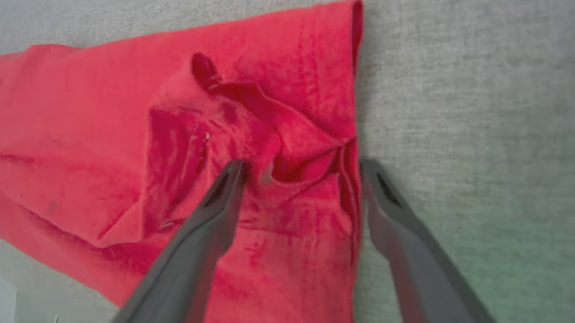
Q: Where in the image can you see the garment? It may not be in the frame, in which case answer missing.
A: (x=100, y=120)
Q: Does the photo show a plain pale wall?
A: no
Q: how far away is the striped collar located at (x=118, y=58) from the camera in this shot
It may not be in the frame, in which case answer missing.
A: missing
